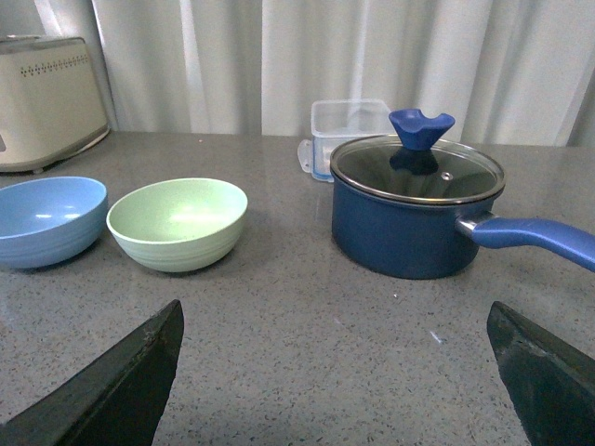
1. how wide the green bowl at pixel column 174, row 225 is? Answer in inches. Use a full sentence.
To fit around the green bowl at pixel column 174, row 225, the fingers should spread 4.8in.
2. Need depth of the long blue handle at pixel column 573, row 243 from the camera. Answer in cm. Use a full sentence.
The camera sees the long blue handle at pixel column 573, row 243 at a depth of 24.1cm.
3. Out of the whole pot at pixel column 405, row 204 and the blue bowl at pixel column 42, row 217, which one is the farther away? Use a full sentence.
Seen from the camera, of the whole pot at pixel column 405, row 204 and the blue bowl at pixel column 42, row 217 the further one is the blue bowl.
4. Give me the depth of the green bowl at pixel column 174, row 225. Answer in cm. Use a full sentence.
The distance between the lens and the green bowl at pixel column 174, row 225 is 41.5cm.
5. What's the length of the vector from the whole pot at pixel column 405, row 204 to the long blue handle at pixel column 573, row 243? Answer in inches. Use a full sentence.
The distance of the whole pot at pixel column 405, row 204 from the long blue handle at pixel column 573, row 243 is about 4.6in.
